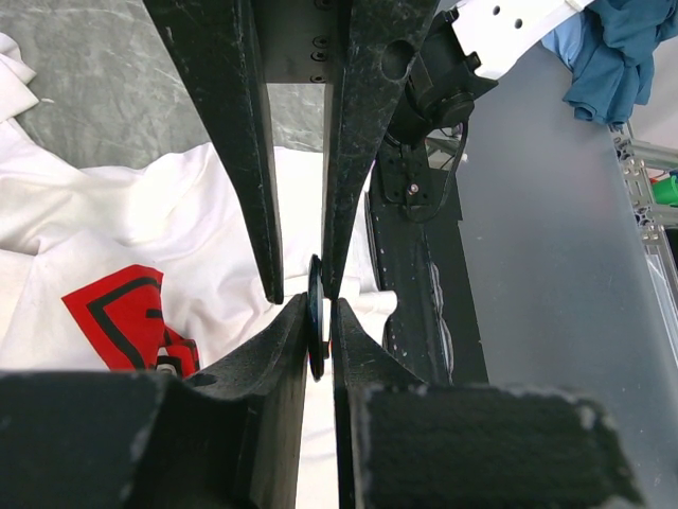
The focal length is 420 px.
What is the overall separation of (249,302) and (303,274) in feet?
0.200

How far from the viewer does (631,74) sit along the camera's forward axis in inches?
26.08

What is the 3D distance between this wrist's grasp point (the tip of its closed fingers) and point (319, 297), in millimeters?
19

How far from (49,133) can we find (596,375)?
67.6cm

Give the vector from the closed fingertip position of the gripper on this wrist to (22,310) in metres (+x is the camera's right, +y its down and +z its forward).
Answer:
(-0.176, 0.013, 0.087)

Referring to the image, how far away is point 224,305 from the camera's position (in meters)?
0.355

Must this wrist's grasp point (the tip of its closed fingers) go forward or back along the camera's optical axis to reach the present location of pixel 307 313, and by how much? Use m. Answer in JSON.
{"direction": "back", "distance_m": 0.019}

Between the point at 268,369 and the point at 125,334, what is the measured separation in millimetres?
202

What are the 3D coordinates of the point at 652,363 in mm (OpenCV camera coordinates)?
(462, 156, 602)

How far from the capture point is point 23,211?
1.011 ft

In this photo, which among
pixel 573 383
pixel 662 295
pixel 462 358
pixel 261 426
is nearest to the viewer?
pixel 261 426

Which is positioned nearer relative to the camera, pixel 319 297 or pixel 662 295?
pixel 319 297

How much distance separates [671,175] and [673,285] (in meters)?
0.237

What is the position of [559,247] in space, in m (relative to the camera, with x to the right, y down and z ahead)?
(0.314, -0.014, 0.581)

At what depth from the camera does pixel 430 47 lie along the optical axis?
37.8 centimetres

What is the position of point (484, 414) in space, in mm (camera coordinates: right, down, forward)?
(12, 12, 32)

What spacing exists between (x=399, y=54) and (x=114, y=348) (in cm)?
22.7

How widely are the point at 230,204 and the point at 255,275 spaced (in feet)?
0.230

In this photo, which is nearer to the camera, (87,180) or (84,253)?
(84,253)

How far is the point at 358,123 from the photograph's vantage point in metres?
0.102

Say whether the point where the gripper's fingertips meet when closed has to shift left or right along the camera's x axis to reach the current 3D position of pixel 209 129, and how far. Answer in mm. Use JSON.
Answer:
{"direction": "left", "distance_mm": 25}

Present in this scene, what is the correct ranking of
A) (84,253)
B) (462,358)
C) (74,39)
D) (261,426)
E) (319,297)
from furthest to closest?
(462,358), (74,39), (84,253), (319,297), (261,426)

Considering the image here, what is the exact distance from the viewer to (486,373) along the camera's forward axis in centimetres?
46.8

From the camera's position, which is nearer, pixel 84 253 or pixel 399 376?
pixel 399 376

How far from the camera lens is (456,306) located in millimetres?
474

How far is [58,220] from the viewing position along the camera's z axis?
1.061 feet

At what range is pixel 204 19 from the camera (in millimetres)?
82
